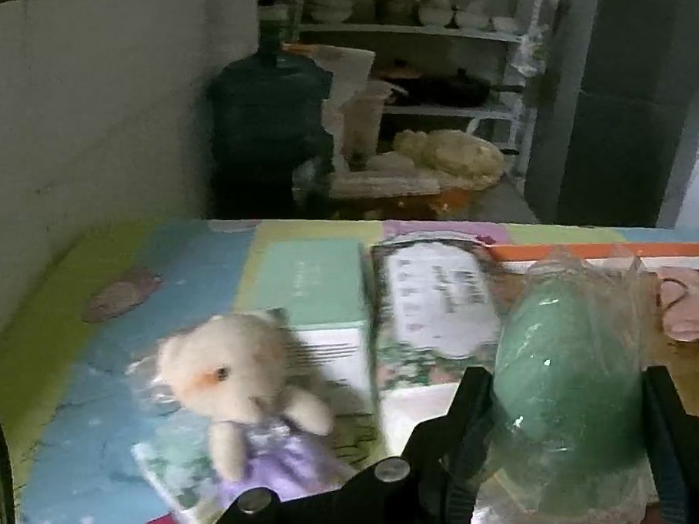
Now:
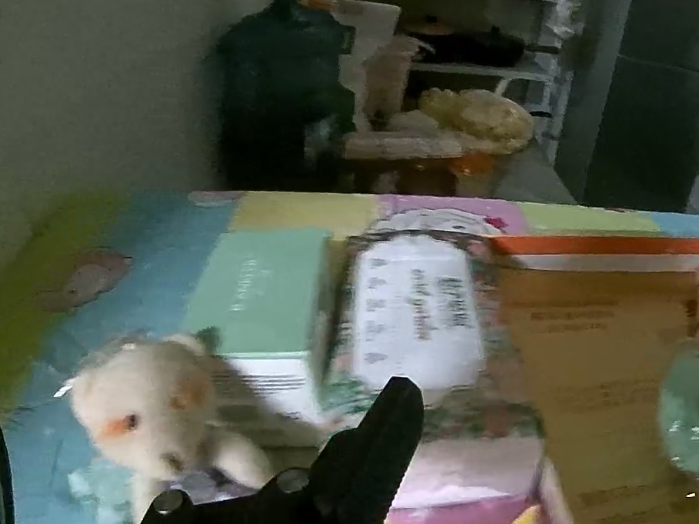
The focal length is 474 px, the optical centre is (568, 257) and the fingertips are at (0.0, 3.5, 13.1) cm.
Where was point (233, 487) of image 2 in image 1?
[301, 434]
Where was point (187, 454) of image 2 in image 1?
[268, 399]
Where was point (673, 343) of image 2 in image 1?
[645, 327]
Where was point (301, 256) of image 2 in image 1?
[344, 256]
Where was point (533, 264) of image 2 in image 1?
[519, 268]
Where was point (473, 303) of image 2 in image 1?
[485, 288]
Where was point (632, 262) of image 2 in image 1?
[605, 264]
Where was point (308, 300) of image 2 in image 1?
[357, 286]
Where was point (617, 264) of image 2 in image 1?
[592, 266]
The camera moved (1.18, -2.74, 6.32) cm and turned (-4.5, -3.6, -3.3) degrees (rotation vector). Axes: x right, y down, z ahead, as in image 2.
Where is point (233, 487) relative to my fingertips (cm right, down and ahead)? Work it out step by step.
Match in image 1: (301, 434)
Lens distortion: too large to triangulate
Estimated depth ≈ 12.6 cm
Right of the camera ≈ -12.4 cm
Down from the camera ≈ 8.5 cm
From the fingertips = (right, down, depth) - fingertips = (-12.4, 8.5, 12.6) - (0.0, 3.5, 13.1) = (-12.4, 5.0, -0.5) cm
Between the fingers? no
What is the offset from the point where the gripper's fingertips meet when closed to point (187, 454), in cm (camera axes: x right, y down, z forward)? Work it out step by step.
Match in image 1: (268, 399)
Lens distortion: too large to triangulate
Estimated depth ≈ 10.7 cm
Right of the camera ≈ -12.5 cm
Down from the camera ≈ 6.5 cm
From the fingertips = (right, down, depth) - fingertips = (-12.5, 6.5, 10.7) - (0.0, 3.5, 13.1) = (-12.5, 3.0, -2.4) cm
Between the fingers? no
